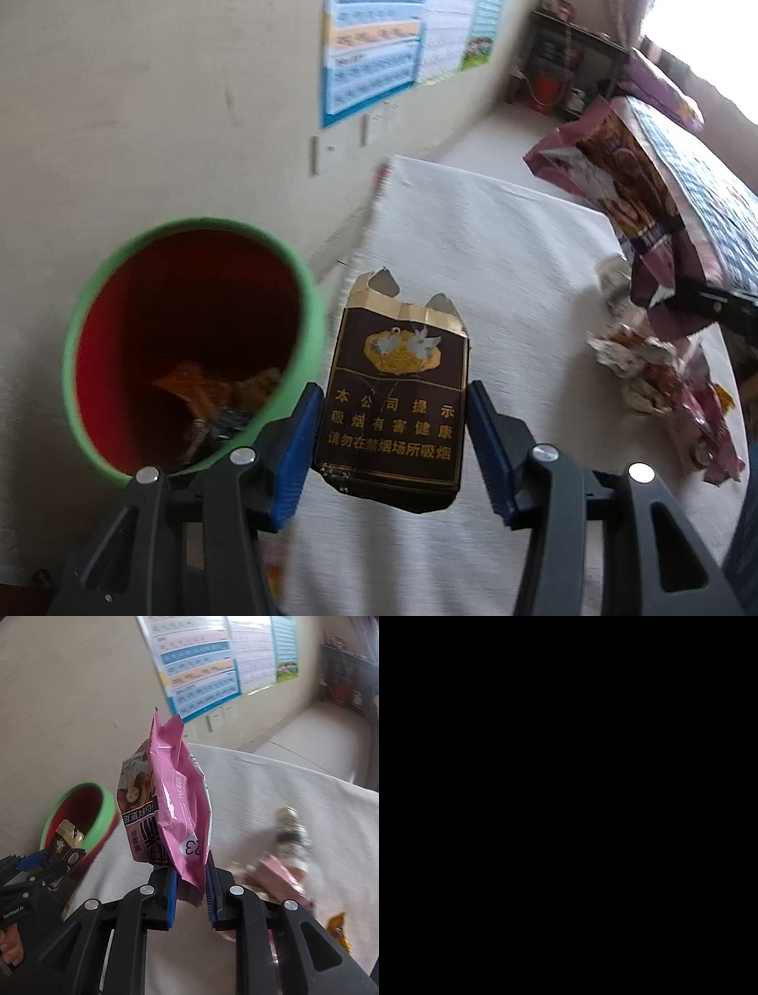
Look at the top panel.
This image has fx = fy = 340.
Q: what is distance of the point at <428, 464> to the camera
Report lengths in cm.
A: Somewhere near 10.1 centimeters.
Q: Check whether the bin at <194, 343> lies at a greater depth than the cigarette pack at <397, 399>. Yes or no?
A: Yes.
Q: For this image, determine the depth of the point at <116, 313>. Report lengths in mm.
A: 263 millimeters, roughly.
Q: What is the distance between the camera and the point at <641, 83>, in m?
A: I'd say 1.211 meters.
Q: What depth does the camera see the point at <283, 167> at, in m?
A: Close to 0.532 meters.
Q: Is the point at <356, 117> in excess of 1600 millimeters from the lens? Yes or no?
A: No.
